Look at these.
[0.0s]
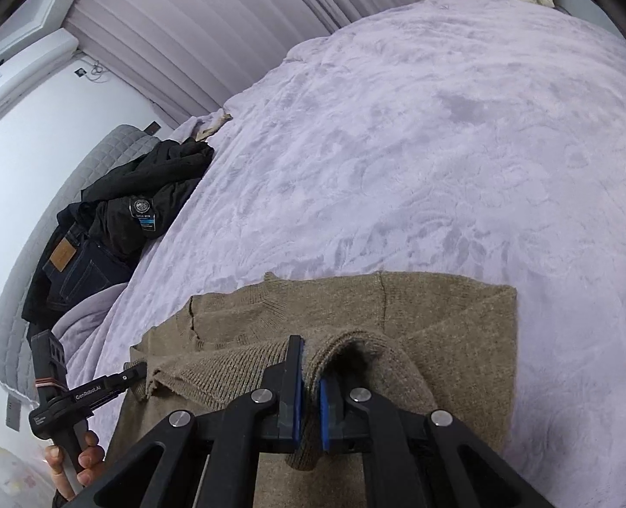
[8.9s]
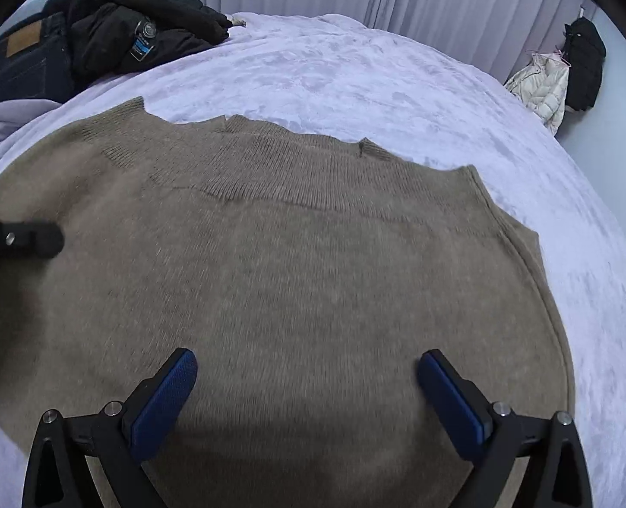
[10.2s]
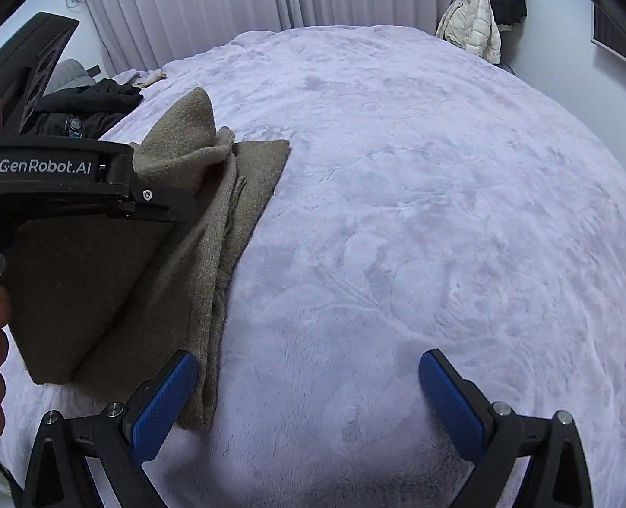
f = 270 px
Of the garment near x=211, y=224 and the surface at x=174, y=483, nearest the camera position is the surface at x=174, y=483.
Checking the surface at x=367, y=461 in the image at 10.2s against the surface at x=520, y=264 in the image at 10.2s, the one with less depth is the surface at x=367, y=461 in the image at 10.2s.
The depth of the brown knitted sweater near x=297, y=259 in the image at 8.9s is 5.4 in.
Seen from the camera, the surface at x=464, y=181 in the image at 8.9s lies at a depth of 7.9 in.
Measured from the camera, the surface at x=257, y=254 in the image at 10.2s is 6.5 in away.
